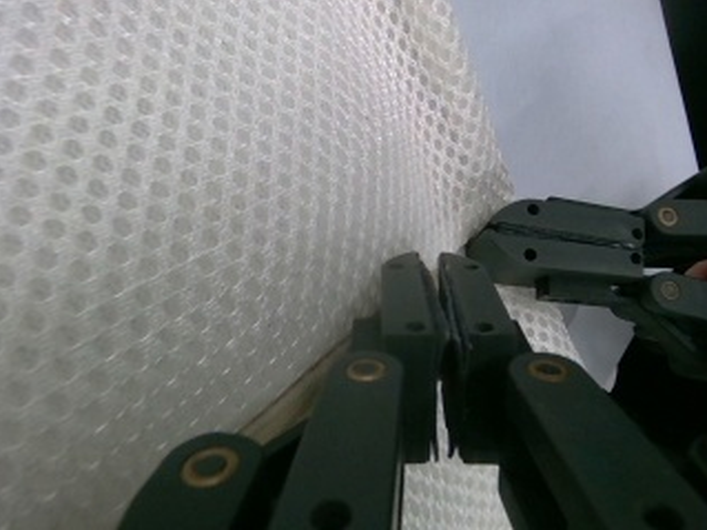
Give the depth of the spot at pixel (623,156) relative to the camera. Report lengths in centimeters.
21.8 cm.

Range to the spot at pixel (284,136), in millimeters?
97 mm.

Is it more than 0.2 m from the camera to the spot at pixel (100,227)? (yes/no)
No.

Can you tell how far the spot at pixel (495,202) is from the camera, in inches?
5.3 in.

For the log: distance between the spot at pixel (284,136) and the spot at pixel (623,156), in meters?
0.187 m.

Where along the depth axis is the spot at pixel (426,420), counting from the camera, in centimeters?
7.8 cm.

